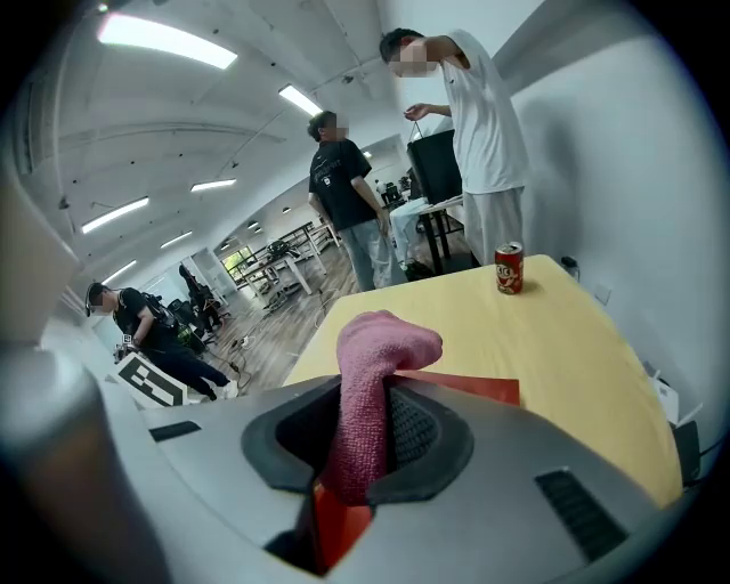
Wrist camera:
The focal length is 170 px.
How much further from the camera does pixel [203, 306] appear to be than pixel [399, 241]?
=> It's 1.37m farther away.
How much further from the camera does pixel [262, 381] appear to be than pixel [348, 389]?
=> It's 1.36m farther away.
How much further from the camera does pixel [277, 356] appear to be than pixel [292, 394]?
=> It's 1.63m farther away.
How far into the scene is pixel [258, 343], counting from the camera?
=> Close to 2.08m.
